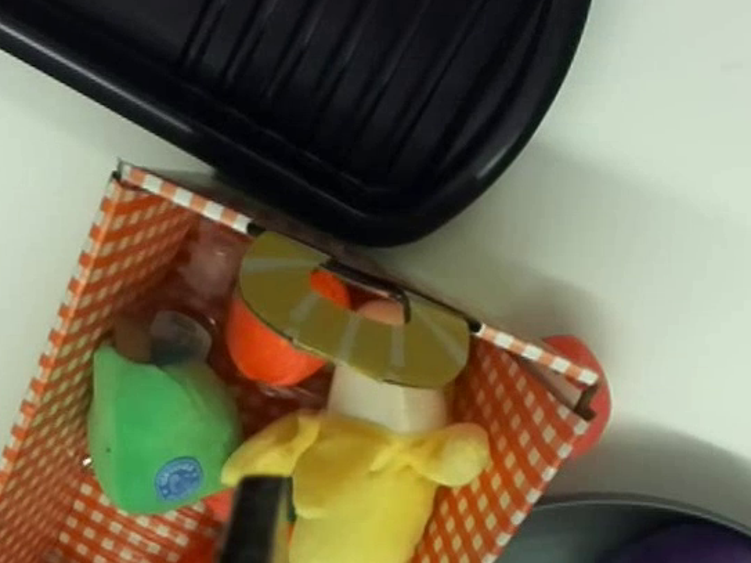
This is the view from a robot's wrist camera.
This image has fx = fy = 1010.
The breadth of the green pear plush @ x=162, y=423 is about 0.06 metres.
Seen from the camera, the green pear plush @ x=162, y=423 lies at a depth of 0.38 metres.
